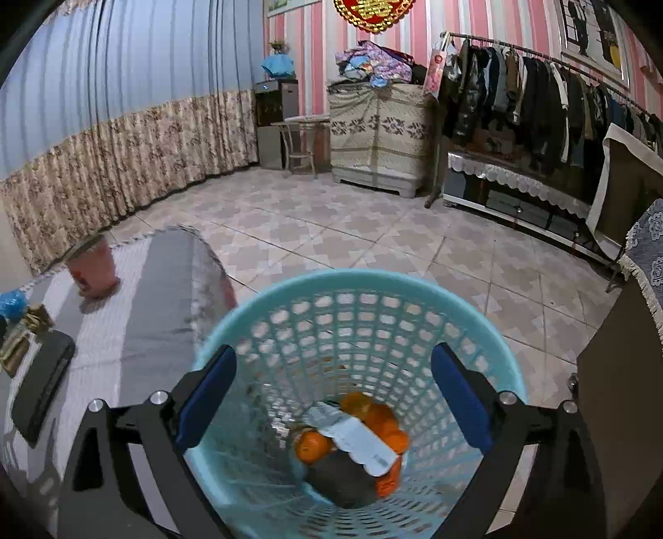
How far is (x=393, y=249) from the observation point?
1.237 meters

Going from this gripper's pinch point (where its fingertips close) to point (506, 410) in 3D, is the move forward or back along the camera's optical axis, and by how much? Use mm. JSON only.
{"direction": "back", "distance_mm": 74}

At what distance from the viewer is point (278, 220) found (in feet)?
4.955

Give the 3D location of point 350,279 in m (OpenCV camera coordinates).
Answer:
(0.017, 0.007, 0.248)

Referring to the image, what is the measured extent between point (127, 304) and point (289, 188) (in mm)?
1929

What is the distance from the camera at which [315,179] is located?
7.285 ft

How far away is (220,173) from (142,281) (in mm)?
2678

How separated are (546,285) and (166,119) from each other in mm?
3171

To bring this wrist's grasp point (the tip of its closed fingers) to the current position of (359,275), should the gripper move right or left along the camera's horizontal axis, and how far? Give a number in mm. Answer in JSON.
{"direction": "right", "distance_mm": 25}

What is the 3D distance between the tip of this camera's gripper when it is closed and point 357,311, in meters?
0.140

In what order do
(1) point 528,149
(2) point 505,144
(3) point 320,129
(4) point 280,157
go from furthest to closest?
(4) point 280,157 → (3) point 320,129 → (2) point 505,144 → (1) point 528,149

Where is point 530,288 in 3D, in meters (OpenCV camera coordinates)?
(0.962, 0.079, 0.970)

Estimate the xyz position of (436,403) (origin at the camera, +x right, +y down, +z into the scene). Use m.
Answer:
(0.120, 0.152, 0.250)

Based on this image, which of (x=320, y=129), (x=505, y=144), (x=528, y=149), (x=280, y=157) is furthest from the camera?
(x=280, y=157)

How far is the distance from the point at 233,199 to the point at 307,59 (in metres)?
1.726

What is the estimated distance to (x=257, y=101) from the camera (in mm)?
2263

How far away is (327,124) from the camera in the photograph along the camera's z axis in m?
2.153

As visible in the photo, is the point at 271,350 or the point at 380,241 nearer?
the point at 271,350

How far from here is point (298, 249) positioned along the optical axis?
124.4 centimetres

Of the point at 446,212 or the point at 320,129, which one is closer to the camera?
the point at 446,212

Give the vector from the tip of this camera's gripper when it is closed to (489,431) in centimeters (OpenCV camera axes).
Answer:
(4.5, 1.0, -7.6)

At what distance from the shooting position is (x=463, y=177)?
156.5 cm

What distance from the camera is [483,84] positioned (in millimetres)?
1034

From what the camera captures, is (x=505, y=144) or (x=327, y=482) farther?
(x=505, y=144)

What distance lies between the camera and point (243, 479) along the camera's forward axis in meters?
0.132

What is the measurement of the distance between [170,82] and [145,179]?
3.249 feet

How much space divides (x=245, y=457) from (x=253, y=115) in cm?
310.0
